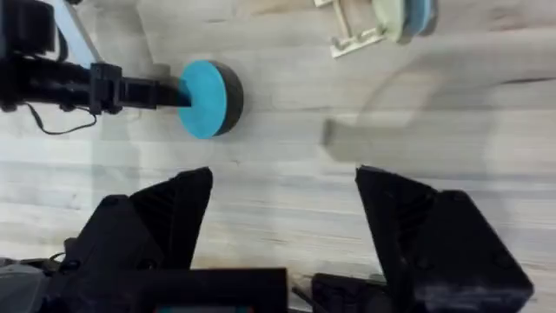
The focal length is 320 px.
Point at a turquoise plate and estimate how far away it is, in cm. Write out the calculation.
Location: (205, 98)
Edge pixels: (210, 61), (210, 137)
Size in the image = 137 - 61 = 76 px
Physical size ≈ 11.0 cm
Distance from the camera = focal length · physical size / size in the image = 320 · 11.0 / 76 = 46.3 cm
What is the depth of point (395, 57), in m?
0.402
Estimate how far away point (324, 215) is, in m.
0.465
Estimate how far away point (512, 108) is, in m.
0.373
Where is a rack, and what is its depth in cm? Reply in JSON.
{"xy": [359, 41], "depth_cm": 39.8}
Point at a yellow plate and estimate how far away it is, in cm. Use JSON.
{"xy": [389, 16], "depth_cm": 33.8}
